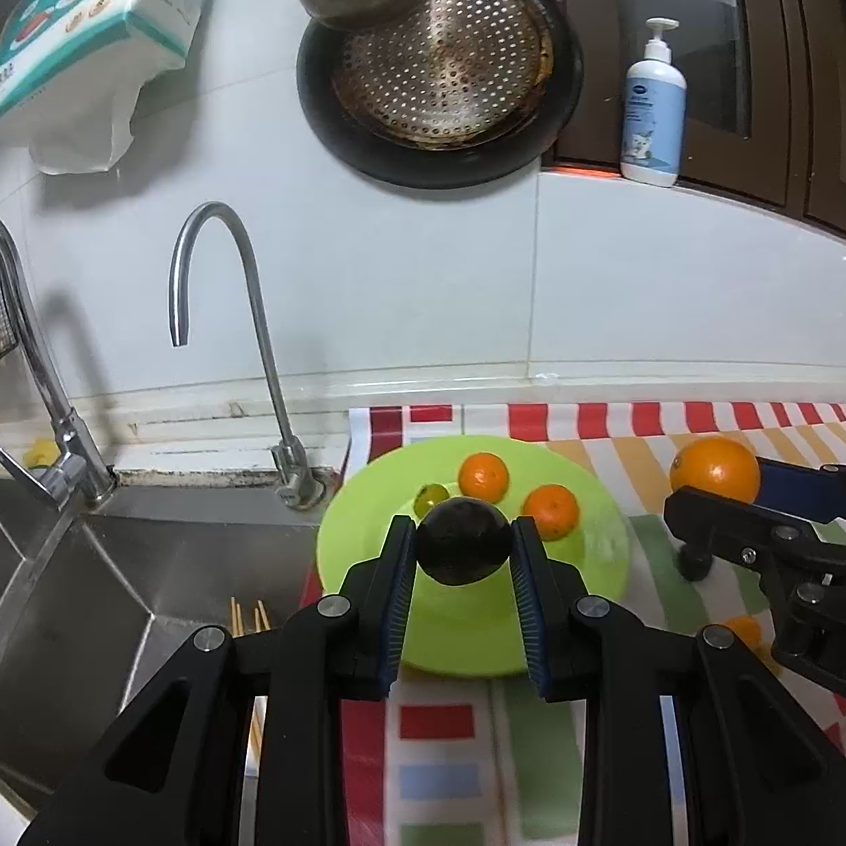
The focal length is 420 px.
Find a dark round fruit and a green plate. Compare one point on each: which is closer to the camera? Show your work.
Dark round fruit: pixel (465, 538), depth ≈ 10.9 cm
Green plate: pixel (461, 631), depth ≈ 22.8 cm
Compare the depths: 10.9 < 22.8
Answer: dark round fruit
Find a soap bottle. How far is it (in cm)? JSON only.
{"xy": [655, 85], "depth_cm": 26.3}
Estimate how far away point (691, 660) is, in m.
0.063
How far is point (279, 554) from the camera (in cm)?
30.7
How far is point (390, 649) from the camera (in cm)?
7.3
